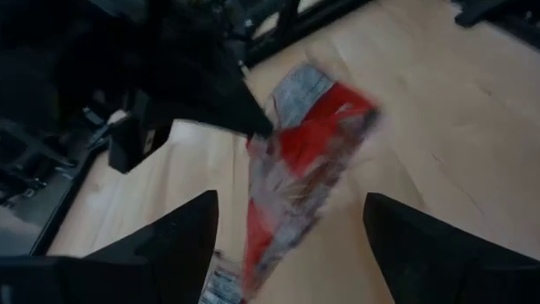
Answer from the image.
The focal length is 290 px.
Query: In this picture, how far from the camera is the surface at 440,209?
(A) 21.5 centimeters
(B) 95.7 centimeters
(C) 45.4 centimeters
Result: (A) 21.5 centimeters
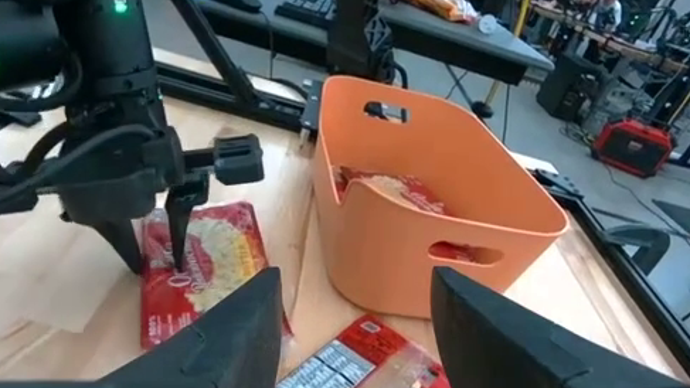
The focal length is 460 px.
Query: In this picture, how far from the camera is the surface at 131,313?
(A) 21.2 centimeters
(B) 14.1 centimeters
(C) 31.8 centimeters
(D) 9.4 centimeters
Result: (C) 31.8 centimeters
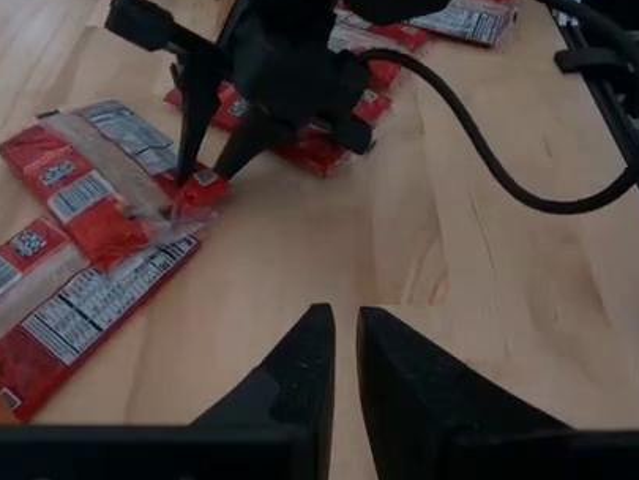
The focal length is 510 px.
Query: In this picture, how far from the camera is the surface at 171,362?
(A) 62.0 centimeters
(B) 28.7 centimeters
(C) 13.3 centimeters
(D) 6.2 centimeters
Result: (B) 28.7 centimeters
